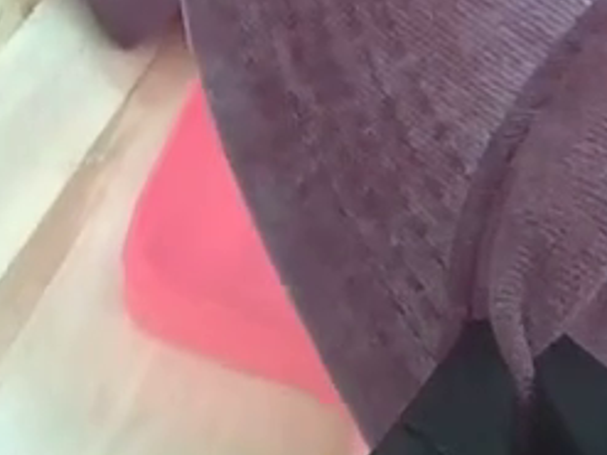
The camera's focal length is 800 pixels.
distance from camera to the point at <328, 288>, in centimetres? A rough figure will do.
12cm

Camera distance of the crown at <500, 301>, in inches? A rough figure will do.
4in

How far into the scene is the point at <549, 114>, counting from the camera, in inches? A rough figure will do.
4in

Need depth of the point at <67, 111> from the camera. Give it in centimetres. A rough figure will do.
32cm

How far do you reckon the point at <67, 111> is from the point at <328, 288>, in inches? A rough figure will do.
9in

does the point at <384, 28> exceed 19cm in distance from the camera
no

